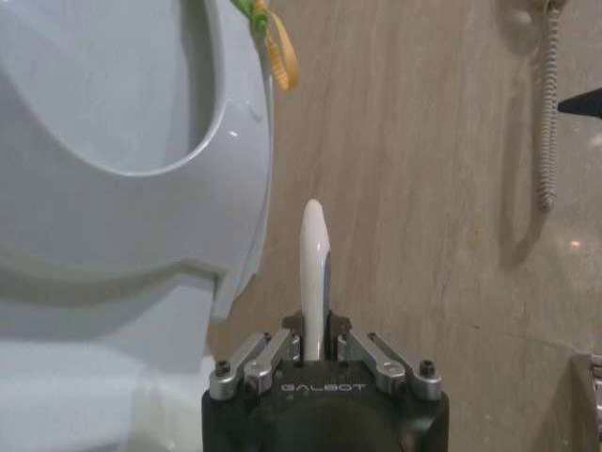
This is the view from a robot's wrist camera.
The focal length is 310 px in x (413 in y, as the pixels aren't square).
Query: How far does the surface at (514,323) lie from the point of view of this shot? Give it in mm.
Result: The depth is 483 mm.
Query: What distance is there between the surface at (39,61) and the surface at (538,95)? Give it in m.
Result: Around 0.687 m, point to point.
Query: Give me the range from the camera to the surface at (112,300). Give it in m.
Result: Somewhere near 0.267 m.
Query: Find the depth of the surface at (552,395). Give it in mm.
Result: Around 445 mm.
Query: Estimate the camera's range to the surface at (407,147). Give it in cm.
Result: I'd estimate 62.8 cm.
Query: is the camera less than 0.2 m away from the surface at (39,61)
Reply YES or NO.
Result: NO
